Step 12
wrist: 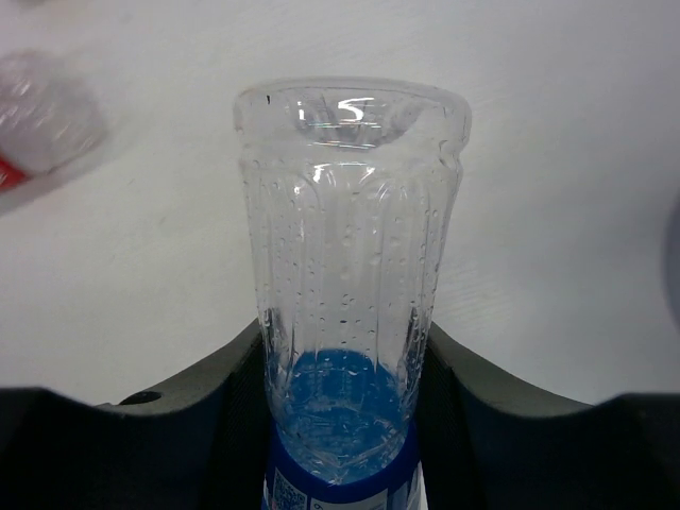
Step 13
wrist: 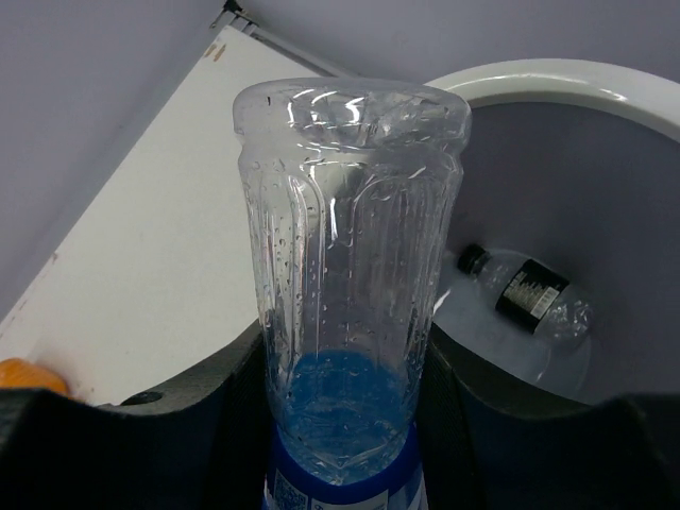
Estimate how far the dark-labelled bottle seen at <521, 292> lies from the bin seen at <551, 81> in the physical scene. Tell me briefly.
Roughly 24.5 cm in a straight line.
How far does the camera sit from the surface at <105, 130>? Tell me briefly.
Roughly 62.6 cm from the viewpoint.
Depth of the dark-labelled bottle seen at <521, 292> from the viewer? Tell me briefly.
About 41.0 cm from the camera.
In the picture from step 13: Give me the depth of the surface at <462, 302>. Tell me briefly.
It's 46.0 cm away.
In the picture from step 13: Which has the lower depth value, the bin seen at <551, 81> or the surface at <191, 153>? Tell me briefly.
The bin seen at <551, 81>, it seems.
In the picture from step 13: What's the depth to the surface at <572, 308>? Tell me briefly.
Looks like 39.8 cm.
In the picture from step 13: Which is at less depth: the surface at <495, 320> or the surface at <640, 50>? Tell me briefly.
The surface at <640, 50> is nearer the lens.
